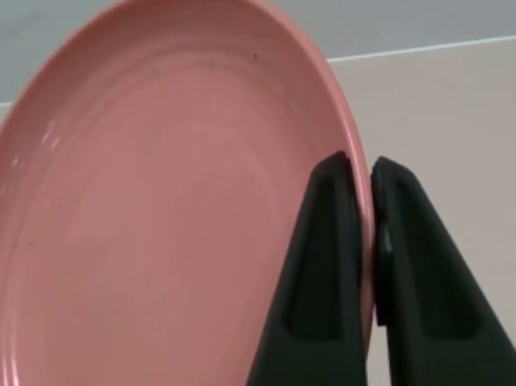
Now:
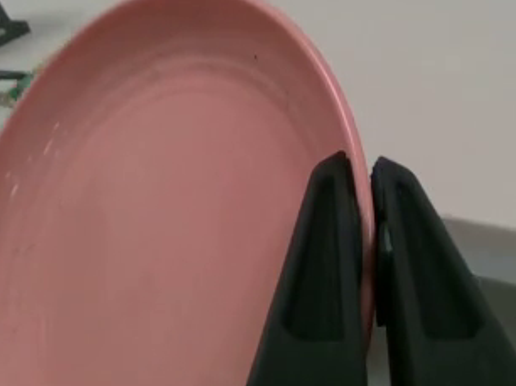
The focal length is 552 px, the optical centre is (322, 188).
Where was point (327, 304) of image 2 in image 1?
on the gripper
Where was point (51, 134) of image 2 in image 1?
moved
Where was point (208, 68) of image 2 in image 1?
moved
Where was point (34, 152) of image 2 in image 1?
moved
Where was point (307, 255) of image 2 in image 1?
on the gripper
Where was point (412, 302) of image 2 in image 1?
on the gripper
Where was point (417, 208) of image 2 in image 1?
on the gripper
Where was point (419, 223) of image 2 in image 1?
on the gripper
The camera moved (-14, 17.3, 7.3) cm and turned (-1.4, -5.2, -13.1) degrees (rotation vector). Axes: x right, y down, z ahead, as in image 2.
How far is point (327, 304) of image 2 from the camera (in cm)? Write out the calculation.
Match in image 1: it moves with the camera, so can't triangulate
Estimated depth ≈ 8.5 cm
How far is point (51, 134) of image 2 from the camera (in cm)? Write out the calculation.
Match in image 1: it moved, so can't triangulate
Estimated depth ≈ 19.2 cm
